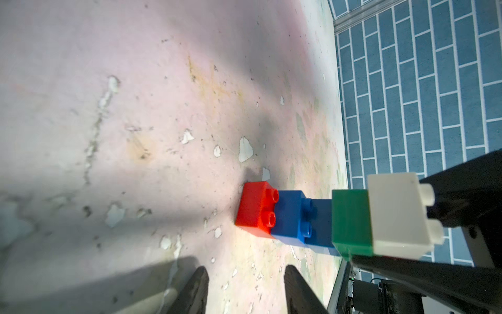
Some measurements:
Operator: How far in the gripper's pointing direction does the green bar lie beyond the fingertips? [inches] Just the number.
Robot: 0.6
Operator: How much should the hand move in the plane at right angles to the fingers to point right at the green bar? [inches] Just the number. Use signs: + is right and up.
Robot: 2.3, 0.7
Operator: In the end effector's frame, what's the up/down move from the current aim to the red brick? [inches] Just the number. Count up as positive.
Robot: 0.5
Operator: Robot, how far forward along the gripper's axis is the red brick from your fingertips? [inches] Just the number.
Robot: 1.2
Operator: Tell me the sideways offset of the red brick relative to the end effector. [inches] Just the number. Use signs: + is right.
Robot: 0.2
